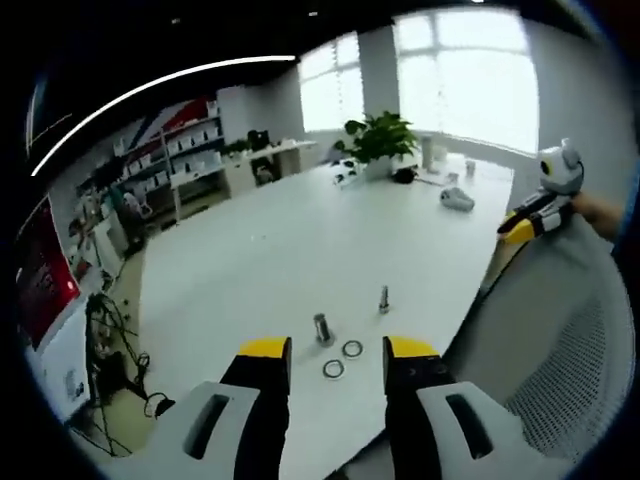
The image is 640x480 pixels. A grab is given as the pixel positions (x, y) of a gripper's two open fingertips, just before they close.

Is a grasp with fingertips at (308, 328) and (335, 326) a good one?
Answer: Yes

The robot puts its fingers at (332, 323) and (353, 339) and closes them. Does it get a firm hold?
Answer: No

